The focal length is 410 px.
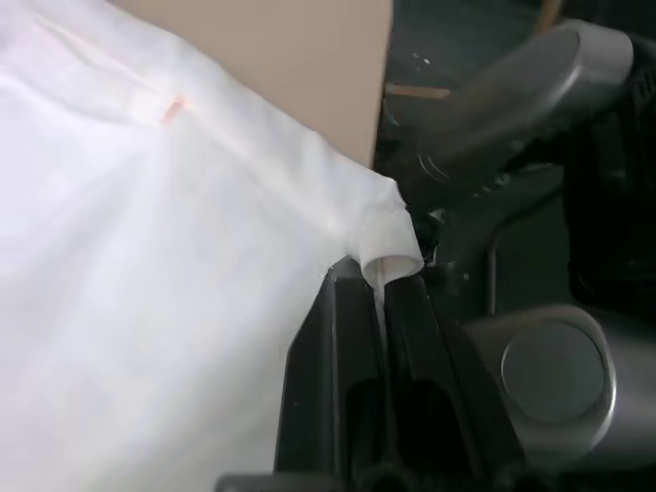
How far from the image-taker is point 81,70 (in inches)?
5.77

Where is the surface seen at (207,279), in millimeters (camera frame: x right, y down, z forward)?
(-32, 9, 107)

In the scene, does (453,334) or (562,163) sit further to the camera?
(562,163)

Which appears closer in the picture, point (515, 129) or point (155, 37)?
point (155, 37)

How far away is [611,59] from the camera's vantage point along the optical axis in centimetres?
28.5

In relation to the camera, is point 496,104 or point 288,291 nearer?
point 288,291

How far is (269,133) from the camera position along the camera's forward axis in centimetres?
12.1

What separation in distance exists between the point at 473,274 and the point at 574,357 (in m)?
0.601

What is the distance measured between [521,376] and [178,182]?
24.6 centimetres

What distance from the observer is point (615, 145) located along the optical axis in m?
0.289

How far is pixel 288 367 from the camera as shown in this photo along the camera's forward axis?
0.215 feet

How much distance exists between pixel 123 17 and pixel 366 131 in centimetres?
10.7

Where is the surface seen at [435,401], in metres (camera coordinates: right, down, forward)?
(0.016, 0.024, 0.061)

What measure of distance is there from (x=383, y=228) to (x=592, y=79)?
0.975 feet

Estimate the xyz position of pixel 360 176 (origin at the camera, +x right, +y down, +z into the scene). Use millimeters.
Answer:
(8, -18, 106)

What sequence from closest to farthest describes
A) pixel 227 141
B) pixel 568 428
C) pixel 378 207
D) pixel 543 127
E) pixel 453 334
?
pixel 453 334 → pixel 378 207 → pixel 227 141 → pixel 568 428 → pixel 543 127

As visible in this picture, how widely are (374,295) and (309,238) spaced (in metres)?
0.035

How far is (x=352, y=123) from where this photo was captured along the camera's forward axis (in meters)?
0.125

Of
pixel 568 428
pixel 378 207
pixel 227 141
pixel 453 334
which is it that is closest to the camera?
pixel 453 334

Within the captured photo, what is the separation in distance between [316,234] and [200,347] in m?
0.041

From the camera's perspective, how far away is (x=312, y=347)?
0.068 meters

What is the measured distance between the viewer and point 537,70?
0.323 m

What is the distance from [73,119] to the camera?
0.141 m
